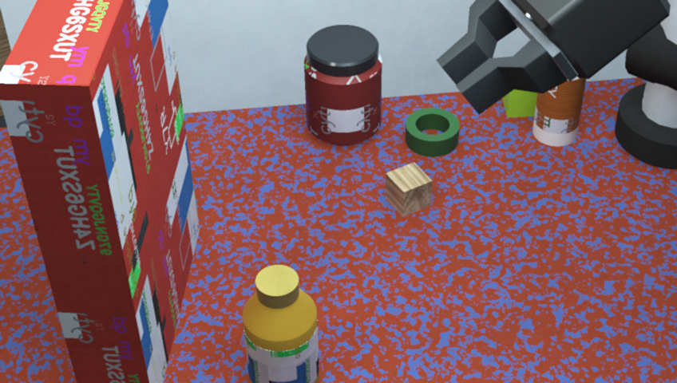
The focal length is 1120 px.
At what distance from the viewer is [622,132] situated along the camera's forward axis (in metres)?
1.041

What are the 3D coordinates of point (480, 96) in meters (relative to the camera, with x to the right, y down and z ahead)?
(0.081, -0.054, 0.637)

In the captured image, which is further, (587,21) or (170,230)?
(170,230)

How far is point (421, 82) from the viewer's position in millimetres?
1386

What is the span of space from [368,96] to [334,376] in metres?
0.286

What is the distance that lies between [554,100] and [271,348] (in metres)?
0.389

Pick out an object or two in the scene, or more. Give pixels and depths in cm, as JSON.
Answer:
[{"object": "jar", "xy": [343, 84], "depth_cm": 100.7}, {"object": "cube", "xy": [408, 189], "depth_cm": 97.0}, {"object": "bottle", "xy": [281, 329], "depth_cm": 78.2}]

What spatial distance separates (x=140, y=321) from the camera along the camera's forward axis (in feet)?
2.536

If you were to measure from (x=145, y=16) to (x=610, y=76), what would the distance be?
0.808 metres

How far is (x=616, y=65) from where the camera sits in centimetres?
140.0

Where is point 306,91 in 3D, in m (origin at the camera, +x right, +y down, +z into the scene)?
(-0.030, -0.093, 1.045)

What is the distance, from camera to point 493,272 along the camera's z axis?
93.5 centimetres

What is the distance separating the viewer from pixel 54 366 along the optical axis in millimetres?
868

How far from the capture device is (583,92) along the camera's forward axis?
1.027 metres

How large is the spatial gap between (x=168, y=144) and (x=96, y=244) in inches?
5.68

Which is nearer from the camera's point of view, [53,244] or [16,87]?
[16,87]

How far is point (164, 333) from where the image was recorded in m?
0.854

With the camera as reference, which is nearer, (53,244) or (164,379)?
(53,244)
